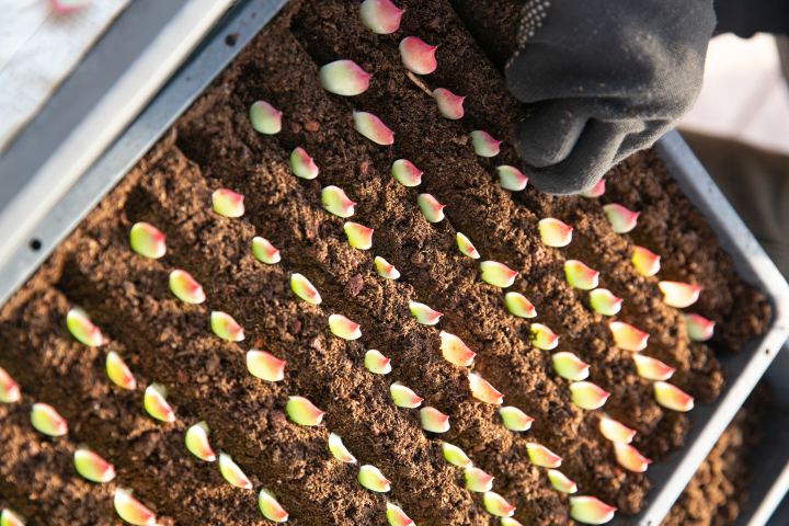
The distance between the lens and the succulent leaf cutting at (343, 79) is 32 centimeters.
